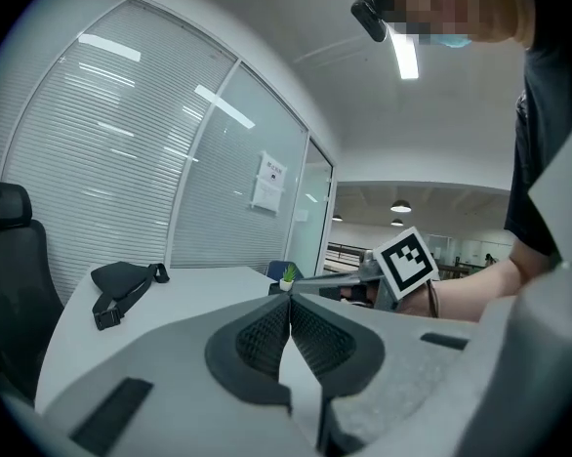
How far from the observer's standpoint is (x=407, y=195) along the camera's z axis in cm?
386.9

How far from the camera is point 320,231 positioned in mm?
2202

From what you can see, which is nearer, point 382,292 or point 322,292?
point 382,292

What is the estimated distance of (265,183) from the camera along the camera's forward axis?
1.197m

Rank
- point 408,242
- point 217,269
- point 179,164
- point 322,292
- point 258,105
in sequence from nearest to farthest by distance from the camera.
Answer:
1. point 408,242
2. point 322,292
3. point 179,164
4. point 217,269
5. point 258,105

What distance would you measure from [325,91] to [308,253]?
8.319ft

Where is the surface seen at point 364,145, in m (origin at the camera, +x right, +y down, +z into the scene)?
(1.331, -1.389, 2.113)

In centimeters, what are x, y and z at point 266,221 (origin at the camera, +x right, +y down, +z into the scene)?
(-16.6, -6.4, 127.3)

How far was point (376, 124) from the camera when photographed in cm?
199.2

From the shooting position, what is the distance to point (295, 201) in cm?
151.8

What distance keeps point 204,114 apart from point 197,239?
31.39 inches

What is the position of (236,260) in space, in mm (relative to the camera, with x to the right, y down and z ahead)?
(-374, 243, 1078)

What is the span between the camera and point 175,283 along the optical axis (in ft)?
1.860

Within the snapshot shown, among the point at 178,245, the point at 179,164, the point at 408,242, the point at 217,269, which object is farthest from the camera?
the point at 217,269

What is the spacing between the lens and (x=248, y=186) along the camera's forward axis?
1.077 meters

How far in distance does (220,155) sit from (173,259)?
0.714 metres

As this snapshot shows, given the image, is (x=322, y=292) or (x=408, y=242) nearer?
(x=408, y=242)

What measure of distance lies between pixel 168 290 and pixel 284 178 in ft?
4.065

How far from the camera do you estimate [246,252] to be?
1141mm

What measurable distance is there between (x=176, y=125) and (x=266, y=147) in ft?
2.367

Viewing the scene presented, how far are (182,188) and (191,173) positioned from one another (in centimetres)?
11.7

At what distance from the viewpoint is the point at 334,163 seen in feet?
7.150

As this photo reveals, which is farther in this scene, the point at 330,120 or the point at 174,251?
the point at 330,120
